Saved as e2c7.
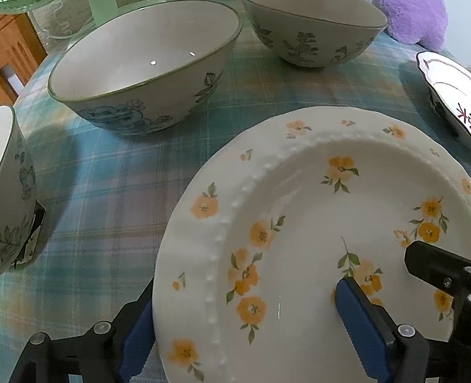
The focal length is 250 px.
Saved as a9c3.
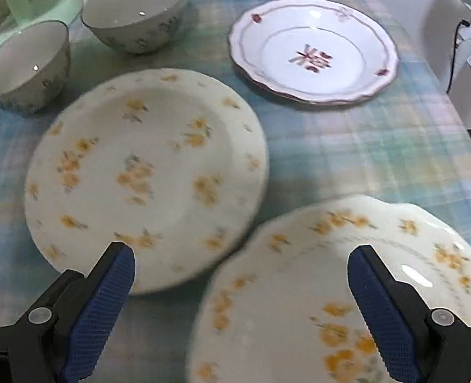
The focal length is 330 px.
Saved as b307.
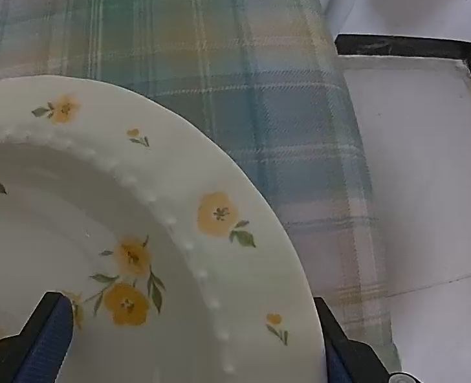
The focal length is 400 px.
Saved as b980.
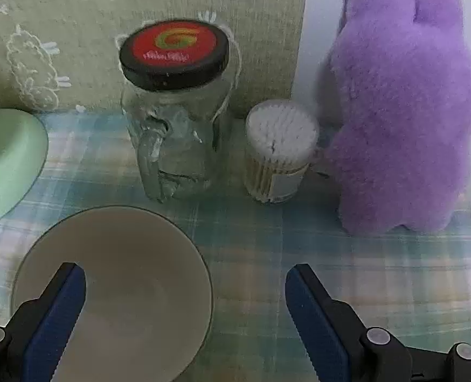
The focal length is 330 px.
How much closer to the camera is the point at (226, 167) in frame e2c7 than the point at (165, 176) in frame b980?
12.8 cm.
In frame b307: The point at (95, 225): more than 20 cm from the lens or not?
No.
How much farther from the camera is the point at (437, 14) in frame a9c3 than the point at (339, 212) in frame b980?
28.9 cm.
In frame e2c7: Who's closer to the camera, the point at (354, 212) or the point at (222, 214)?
The point at (222, 214).
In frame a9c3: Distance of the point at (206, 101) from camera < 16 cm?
No.
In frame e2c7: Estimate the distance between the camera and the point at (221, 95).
Approx. 18.7 cm.
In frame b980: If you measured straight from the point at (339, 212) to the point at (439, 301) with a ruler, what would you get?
Approx. 12.8 cm.
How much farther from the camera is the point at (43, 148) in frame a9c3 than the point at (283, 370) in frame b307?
17.7 cm.
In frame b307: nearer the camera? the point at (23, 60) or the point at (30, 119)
The point at (30, 119).
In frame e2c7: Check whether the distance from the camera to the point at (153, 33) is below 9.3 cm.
No.
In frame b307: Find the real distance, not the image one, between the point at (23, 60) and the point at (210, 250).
Approx. 14.6 cm.
